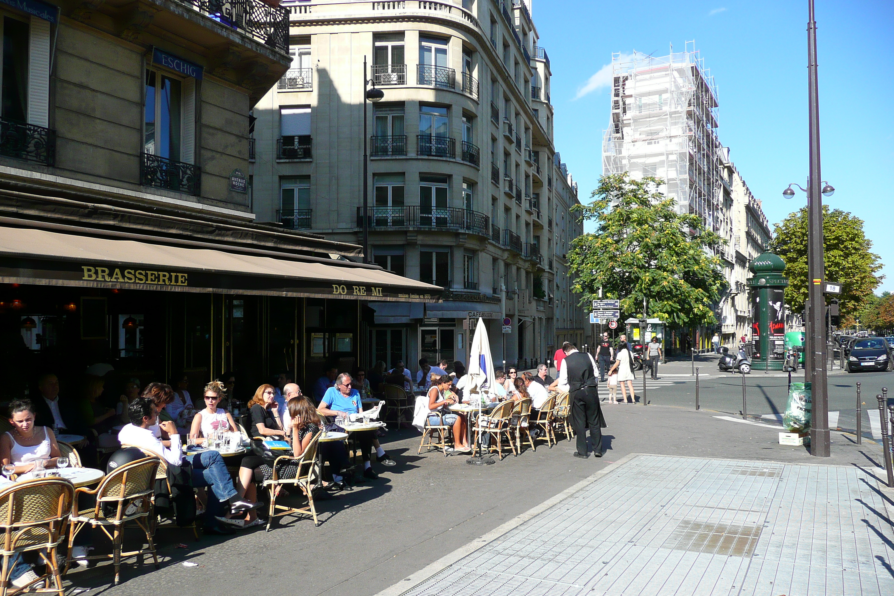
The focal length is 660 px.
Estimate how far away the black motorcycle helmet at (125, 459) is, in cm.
582.0
